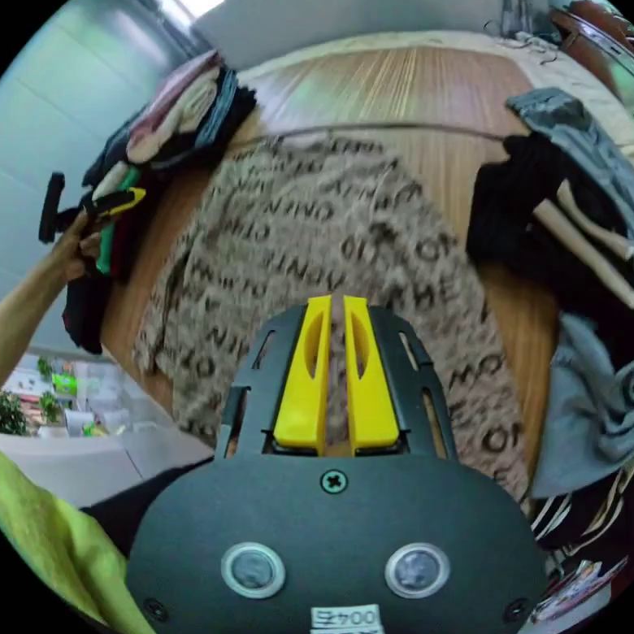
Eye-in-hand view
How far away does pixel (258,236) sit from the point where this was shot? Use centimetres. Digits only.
46.3

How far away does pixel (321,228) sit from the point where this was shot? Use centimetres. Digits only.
40.9

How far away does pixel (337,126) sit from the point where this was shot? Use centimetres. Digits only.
46.6

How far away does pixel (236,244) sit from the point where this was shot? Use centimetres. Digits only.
48.6

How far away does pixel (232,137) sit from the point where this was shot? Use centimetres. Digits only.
63.8

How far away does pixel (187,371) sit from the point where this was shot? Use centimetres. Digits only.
47.8

